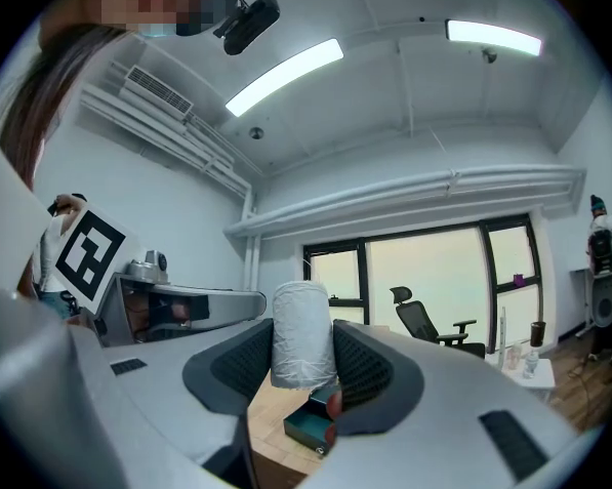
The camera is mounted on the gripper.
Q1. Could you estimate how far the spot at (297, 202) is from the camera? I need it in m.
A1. approximately 2.250 m

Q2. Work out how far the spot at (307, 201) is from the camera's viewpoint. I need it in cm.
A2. approximately 168.6 cm

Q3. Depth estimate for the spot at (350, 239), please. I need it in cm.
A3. approximately 218.6 cm

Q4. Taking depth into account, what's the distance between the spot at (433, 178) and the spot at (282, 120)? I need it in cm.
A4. approximately 198.8 cm

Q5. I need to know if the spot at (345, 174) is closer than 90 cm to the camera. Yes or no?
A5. no

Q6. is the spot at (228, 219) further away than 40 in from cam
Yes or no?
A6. yes

